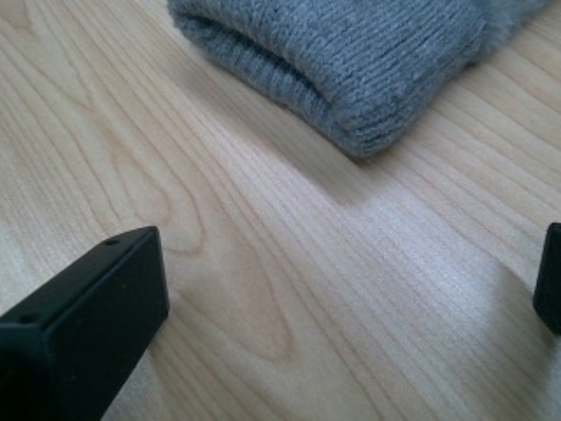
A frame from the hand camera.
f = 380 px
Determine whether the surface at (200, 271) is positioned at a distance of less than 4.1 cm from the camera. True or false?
False
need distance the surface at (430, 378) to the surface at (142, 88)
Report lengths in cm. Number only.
12.5
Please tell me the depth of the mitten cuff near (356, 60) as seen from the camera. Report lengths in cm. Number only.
9.5
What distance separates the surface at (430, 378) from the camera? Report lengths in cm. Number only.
8.6
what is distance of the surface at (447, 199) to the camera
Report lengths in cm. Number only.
10.7
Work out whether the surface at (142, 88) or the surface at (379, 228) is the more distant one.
surface at (142, 88)
